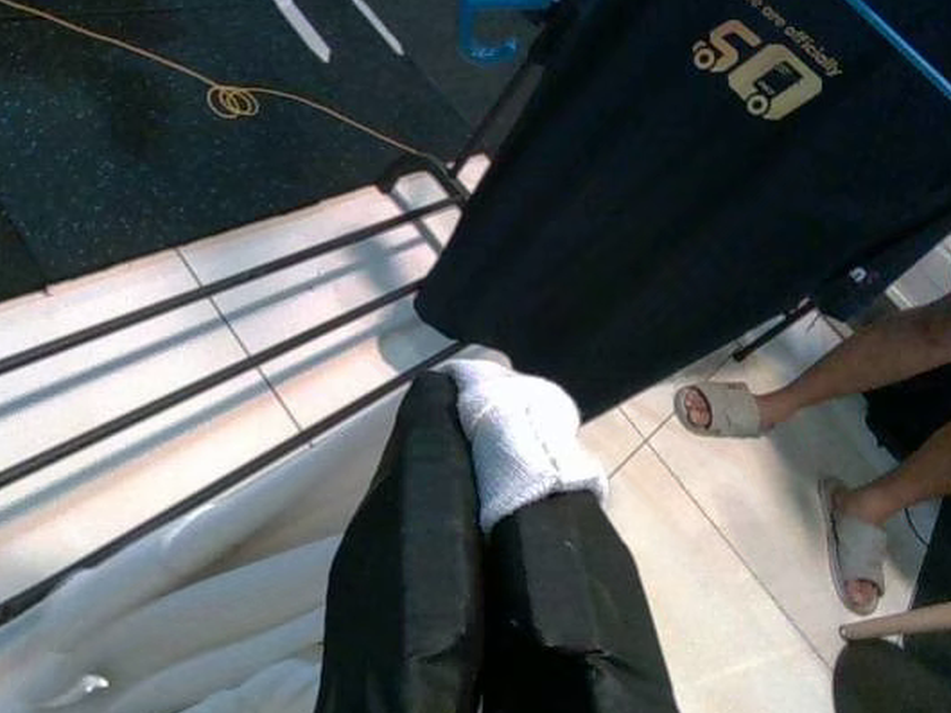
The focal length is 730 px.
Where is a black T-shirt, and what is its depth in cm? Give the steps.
Pixel: (688, 108)
Edge pixels: (535, 42), (915, 261)
Apparent span = sqrt((915 - 535)^2 + (261 - 42)^2) = 439 px
True span: about 47.7 cm
Depth = focal length * true span / apparent span = 730 * 47.7 / 439 = 79.3 cm
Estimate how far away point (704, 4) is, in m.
0.69
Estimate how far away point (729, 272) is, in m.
0.80
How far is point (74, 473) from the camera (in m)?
0.79
